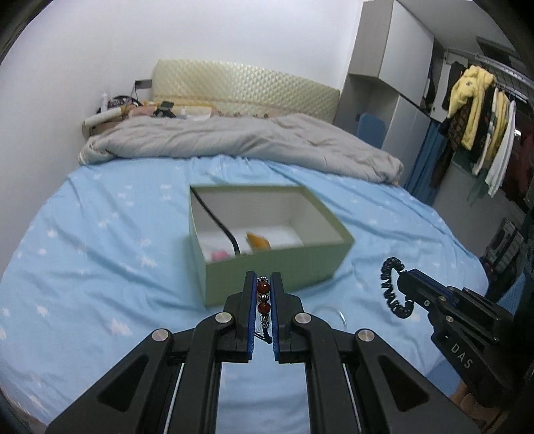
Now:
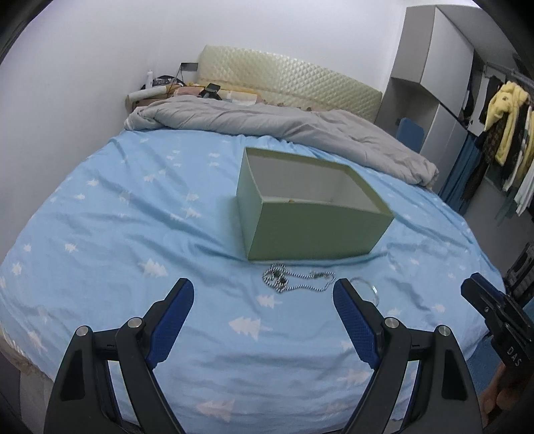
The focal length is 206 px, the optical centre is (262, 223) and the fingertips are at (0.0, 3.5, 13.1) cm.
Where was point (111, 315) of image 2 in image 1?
[91, 376]
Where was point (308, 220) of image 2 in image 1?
[259, 267]
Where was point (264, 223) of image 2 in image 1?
[211, 279]
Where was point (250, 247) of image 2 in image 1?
[205, 295]
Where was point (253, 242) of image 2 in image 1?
[206, 292]
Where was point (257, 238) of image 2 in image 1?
[209, 289]
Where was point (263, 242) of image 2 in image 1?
[215, 292]
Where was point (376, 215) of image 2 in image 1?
[335, 246]
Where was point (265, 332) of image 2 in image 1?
[231, 380]
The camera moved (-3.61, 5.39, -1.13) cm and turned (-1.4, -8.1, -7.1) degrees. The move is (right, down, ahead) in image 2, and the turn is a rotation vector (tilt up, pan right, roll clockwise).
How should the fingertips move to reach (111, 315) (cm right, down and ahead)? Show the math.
In image 1: (91, 376)
Lens distortion: too large to triangulate
Depth ≈ 17.8 cm
Right of the camera ≈ -18.0 cm
Down from the camera ≈ 10.9 cm
From the fingertips = (right, down, depth) − fingertips = (-18.0, 10.9, 17.8) − (0.0, 3.5, 13.1) = (-18.0, 7.4, 4.7) cm
Would the fingertips close on that exact spot? no
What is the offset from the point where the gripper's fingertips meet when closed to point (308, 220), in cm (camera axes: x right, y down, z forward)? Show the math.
In image 1: (259, 267)
Lens distortion: small
Corrected for the turn = (259, 267) rotated by (1.4, 8.1, 7.1) degrees = (283, 263)
Parallax in y = 263 − 220 = 43 px
Pixels from centre = 263 − 223 = 40 px
Depth = (focal length × move down − pixels from centre × move ahead) ÷ parallax = (206 × 5.39 − 40 × (-1.13)) ÷ 43 = (1110.34 − (-45.2)) ÷ 43 = 1155.54 ÷ 43 = 26.9 cm
Right of the camera = (x − centre x) × depth ÷ focal length = (308 − 262) × 26.9 ÷ 206 = 6.0 cm
Down from the camera = (y − centre y) × depth ÷ focal length = (220 − 223) × 26.9 ÷ 206 = -0.4 cm
From the fingertips = (right, down, depth) − fingertips = (6.0, -0.4, 26.9) − (0.0, 3.5, 13.1) = (6.0, -3.9, 13.8) cm
Would the fingertips close on that exact spot? no
